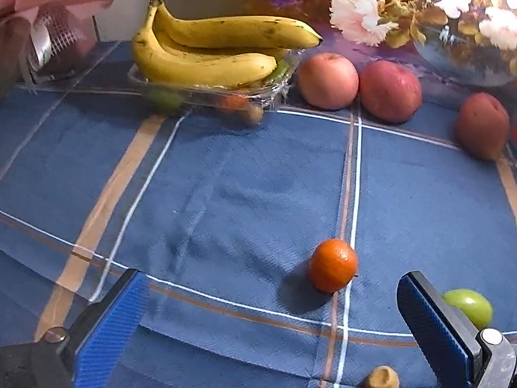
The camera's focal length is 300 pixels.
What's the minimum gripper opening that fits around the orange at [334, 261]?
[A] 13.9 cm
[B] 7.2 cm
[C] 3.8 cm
C
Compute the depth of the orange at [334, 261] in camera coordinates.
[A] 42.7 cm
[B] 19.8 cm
B
